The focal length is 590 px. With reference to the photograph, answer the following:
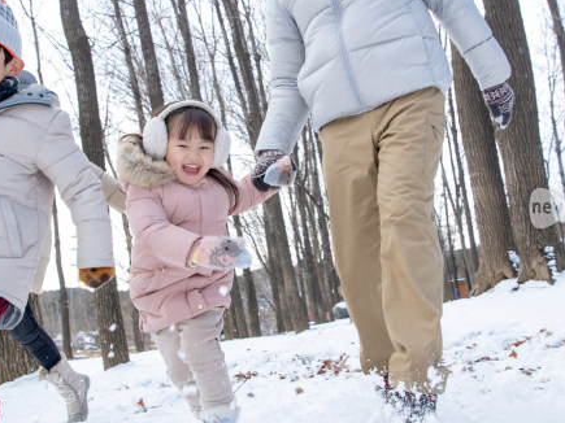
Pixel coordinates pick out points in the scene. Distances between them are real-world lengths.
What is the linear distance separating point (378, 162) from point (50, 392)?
3.75 metres

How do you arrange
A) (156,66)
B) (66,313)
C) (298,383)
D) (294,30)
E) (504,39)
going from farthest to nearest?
(66,313) > (156,66) > (504,39) > (298,383) > (294,30)

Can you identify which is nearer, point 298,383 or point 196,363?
point 196,363

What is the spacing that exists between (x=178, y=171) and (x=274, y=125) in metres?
0.47

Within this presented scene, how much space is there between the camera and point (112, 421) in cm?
331

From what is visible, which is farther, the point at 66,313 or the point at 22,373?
the point at 66,313

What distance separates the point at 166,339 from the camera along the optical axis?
104 inches

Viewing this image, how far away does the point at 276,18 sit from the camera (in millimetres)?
2678

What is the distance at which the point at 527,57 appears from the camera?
7.14m

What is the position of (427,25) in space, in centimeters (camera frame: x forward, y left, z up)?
(236, -58, 75)

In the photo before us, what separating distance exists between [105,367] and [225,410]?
4776 mm

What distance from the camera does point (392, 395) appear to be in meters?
1.95

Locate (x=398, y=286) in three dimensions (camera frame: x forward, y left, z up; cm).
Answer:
(205, -40, -26)

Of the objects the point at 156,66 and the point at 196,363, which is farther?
the point at 156,66

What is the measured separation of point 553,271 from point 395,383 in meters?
5.36

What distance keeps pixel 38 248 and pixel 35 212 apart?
143mm

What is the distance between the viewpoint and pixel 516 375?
3.03m

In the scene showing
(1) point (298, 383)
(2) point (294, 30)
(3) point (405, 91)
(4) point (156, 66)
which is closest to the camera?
(3) point (405, 91)

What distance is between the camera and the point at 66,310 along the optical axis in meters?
18.4

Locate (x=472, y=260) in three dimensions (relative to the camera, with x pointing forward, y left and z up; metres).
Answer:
(26.41, -8.49, -2.18)

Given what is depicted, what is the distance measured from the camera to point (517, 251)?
6.97 metres

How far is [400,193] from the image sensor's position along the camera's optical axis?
6.96 feet

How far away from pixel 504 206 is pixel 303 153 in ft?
34.1
